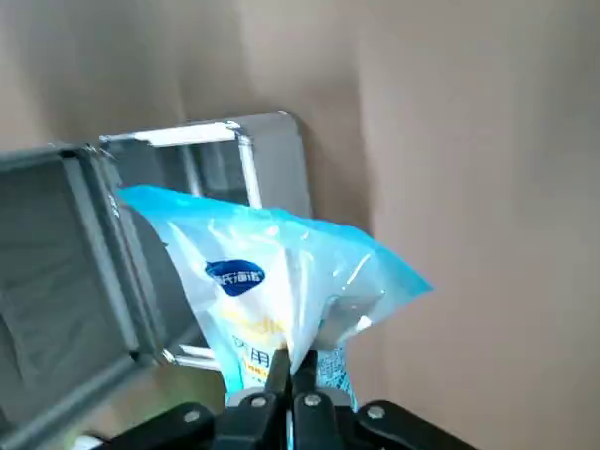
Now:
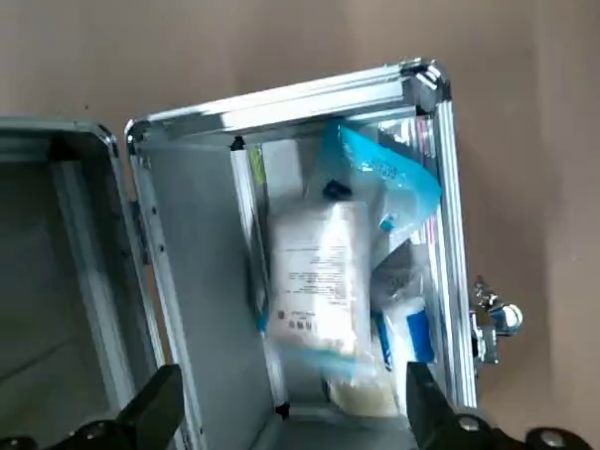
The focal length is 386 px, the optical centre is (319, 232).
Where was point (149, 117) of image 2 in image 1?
[110, 138]
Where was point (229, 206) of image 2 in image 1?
[178, 175]
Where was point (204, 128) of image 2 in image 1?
[140, 144]
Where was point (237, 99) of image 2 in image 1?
[152, 133]
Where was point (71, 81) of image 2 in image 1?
[75, 80]
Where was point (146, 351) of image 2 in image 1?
[121, 262]
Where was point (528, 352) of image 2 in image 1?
hidden
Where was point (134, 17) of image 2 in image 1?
[111, 38]
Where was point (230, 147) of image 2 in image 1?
hidden
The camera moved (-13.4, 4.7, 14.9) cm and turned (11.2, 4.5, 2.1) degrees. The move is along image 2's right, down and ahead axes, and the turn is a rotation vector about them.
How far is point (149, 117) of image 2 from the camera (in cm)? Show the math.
Match in image 1: (110, 138)
Lens distortion: small
With the camera's turn undone = (110, 138) rotated by (-11.2, -4.5, -2.1) degrees = (73, 221)
Disparity in y = 221 - 117 = 104 px
Pixels from centre = 221 - 232 = -11 px
Depth = (focal length · move down - pixels from centre · move ahead) / disparity = (386 · 4.7 - (-11) · 14.9) / 104 = (1814.2 - (-163.9)) / 104 = 1978.1 / 104 = 19.0 cm
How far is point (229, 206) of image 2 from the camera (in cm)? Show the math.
Match in image 1: (178, 175)
Lens distortion: small
With the camera's turn undone = (178, 175) rotated by (-11.2, -4.5, -2.1) degrees = (143, 256)
Disparity in x = 143 - 229 = -86 px
Pixels from centre = 143 - 319 = -176 px
Depth = (focal length · move right - pixels from centre · move ahead) / disparity = (386 · (-13.4) - (-176) · 14.9) / (-86) = (-5172.4 - (-2622.4)) / (-86) = -2550 / (-86) = 29.7 cm
